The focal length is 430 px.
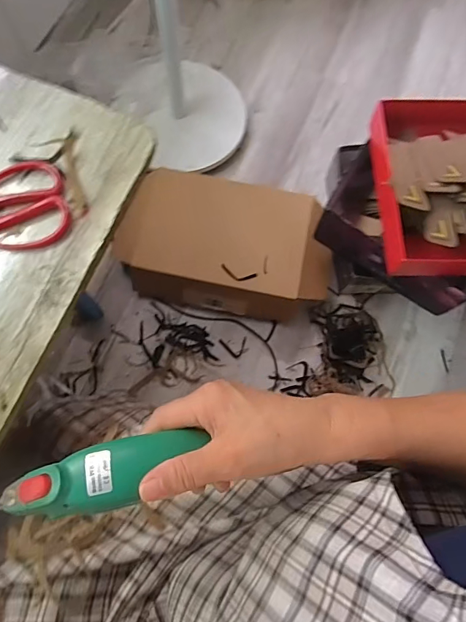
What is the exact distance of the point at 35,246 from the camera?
0.442 m

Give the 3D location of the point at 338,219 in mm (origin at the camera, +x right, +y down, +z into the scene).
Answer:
(199, -173, 808)

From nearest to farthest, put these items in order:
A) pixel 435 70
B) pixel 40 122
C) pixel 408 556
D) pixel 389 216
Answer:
pixel 408 556 → pixel 40 122 → pixel 389 216 → pixel 435 70

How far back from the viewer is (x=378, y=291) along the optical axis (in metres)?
1.005

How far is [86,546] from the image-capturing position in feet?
1.316

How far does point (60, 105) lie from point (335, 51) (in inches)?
42.73

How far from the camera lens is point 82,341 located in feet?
3.172

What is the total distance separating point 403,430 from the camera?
279 mm

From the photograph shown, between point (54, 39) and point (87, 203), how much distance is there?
101.8 cm

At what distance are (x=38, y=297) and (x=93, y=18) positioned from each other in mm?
1189

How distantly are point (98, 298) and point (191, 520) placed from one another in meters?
0.695

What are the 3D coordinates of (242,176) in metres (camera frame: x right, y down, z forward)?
(0.025, -0.350, 1.113)

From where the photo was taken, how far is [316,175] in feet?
3.734

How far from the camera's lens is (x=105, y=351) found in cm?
95.2

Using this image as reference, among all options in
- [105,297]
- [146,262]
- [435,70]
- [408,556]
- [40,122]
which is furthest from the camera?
[435,70]

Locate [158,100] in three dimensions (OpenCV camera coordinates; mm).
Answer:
(-193, -544, 1107)

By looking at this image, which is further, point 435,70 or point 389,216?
point 435,70

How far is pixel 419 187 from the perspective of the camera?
28.37 inches

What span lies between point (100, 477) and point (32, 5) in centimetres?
129.7

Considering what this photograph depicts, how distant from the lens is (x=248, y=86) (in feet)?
3.995

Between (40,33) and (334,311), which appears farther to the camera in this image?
(40,33)

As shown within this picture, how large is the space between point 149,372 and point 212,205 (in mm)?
400

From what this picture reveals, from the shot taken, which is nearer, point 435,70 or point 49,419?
point 49,419
